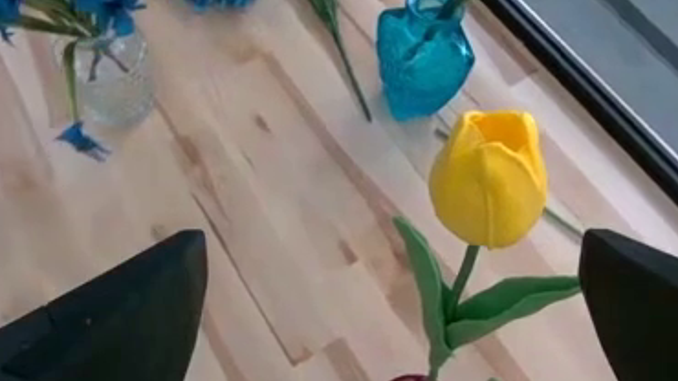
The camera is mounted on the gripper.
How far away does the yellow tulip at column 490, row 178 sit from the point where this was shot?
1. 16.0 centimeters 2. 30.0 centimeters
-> 1. 16.0 centimeters
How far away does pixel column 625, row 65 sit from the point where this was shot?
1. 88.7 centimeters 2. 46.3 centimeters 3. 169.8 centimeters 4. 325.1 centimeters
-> 3. 169.8 centimeters
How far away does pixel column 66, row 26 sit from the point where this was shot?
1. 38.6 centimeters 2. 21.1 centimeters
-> 1. 38.6 centimeters
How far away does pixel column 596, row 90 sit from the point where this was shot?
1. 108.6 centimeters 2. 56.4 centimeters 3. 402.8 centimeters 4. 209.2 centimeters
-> 2. 56.4 centimeters
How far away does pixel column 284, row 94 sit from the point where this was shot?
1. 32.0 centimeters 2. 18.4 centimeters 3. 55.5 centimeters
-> 3. 55.5 centimeters
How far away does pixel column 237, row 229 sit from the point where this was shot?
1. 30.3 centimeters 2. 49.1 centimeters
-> 2. 49.1 centimeters
